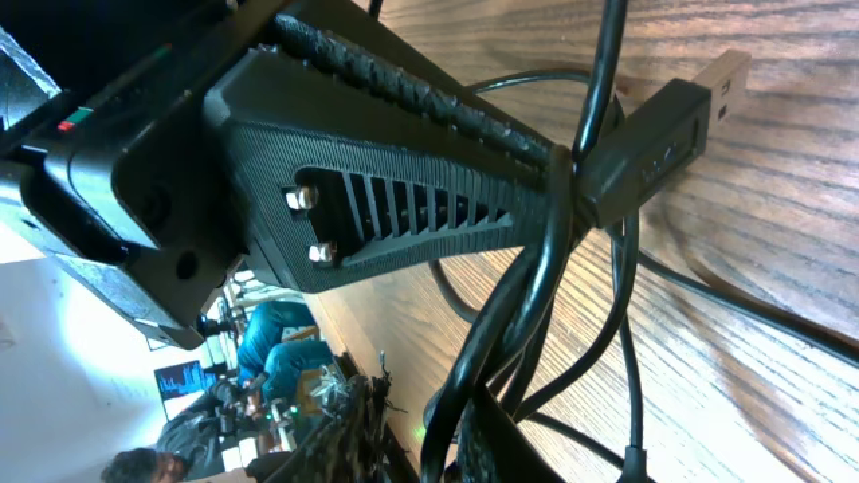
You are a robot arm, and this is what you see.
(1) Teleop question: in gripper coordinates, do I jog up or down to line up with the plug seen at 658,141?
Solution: up
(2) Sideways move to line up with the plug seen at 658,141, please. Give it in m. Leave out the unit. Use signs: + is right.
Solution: +0.048
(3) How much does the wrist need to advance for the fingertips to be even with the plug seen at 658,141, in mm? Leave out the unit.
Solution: 19
